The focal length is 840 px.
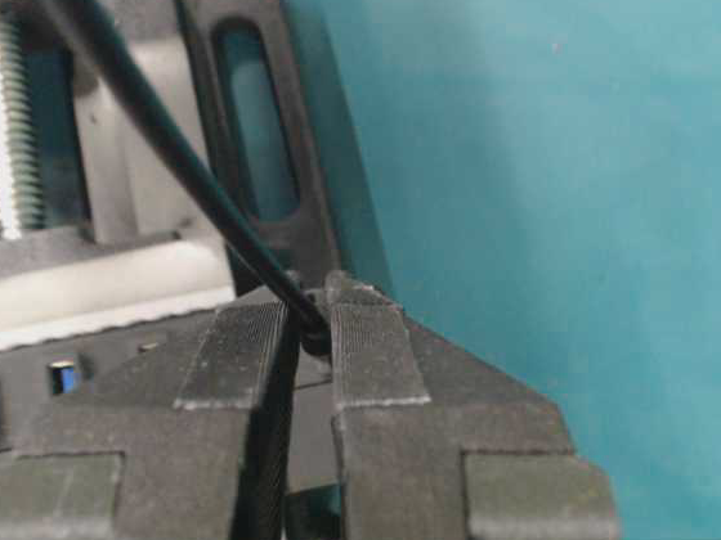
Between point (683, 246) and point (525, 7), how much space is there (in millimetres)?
94

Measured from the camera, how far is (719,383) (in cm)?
25.5

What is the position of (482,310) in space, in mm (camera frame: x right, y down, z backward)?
(37, 12, -256)

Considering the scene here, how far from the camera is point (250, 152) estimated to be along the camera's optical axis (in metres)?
0.264

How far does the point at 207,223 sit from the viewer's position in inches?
8.87

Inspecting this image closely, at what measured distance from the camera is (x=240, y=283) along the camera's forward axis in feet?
0.666

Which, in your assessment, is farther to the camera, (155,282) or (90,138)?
(90,138)

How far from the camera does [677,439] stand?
9.84 inches

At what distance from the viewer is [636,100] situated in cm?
27.6

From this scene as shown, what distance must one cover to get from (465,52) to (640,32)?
0.060m

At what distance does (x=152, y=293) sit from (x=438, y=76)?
0.129 metres

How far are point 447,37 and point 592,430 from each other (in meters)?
0.134

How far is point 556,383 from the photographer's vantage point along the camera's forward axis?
25.2cm

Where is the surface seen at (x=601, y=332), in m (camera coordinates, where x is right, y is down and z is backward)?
(0.073, 0.019, -0.257)

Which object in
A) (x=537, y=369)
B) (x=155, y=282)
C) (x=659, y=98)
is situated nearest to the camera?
(x=155, y=282)

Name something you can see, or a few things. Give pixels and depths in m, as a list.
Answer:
- hub (7, 400): 0.186 m

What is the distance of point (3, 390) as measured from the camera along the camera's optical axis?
186 millimetres

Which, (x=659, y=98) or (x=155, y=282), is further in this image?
(x=659, y=98)
